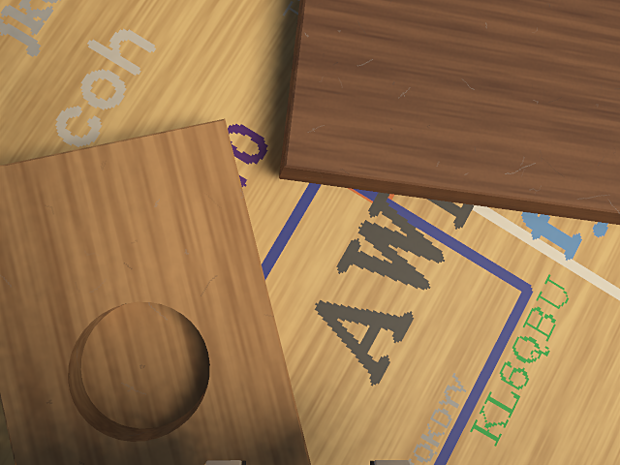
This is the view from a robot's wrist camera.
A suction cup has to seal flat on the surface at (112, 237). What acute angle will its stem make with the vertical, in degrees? 0°
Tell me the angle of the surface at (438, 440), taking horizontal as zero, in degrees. 0°
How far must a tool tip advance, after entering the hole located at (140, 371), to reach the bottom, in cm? 1.0 centimeters
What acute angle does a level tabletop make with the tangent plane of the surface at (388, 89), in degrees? 0°
